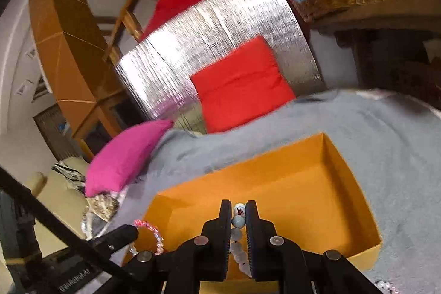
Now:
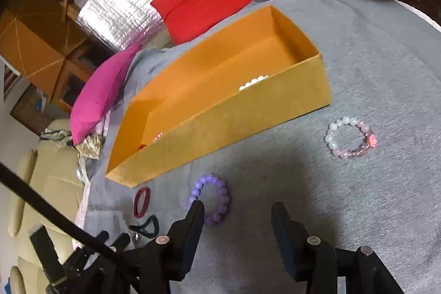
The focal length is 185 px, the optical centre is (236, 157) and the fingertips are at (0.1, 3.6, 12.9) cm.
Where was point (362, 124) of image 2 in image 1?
[393, 288]
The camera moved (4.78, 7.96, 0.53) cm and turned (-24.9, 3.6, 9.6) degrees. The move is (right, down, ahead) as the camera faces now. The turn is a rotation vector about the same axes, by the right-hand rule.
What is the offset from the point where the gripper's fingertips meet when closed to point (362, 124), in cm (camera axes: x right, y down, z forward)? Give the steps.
Same point in image 1: (393, 288)
Lens distortion: too large to triangulate
Estimated depth ≈ 14.1 cm
Right of the camera ≈ 11.8 cm
Down from the camera ≈ -3.1 cm
Offset = (right, down, depth) - fingertips = (11.8, -3.1, 14.1) - (0.1, 3.6, 12.9) = (11.7, -6.7, 1.2) cm
If I closed now, would that point be between the fingertips? no
